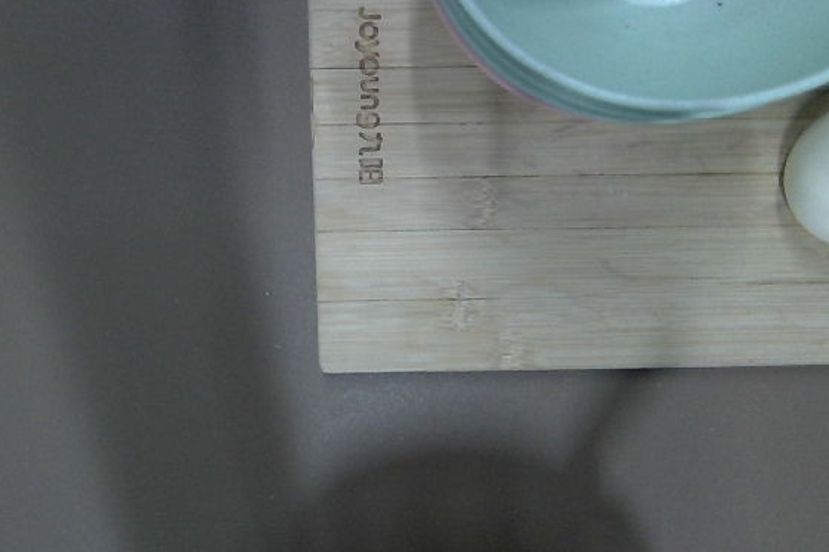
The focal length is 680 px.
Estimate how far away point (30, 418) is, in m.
0.32
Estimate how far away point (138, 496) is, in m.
0.33
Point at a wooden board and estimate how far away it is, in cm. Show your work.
Position in the image: (522, 233)
Edges: (314, 138), (800, 130)
Size in the image = sqrt((800 - 314)**2 + (138 - 130)**2) = 486 px
True size ~ 20.1 cm
Depth = focal length * true size / size in the image = 680 * 20.1 / 486 = 28.1 cm
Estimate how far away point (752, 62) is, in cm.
18.0
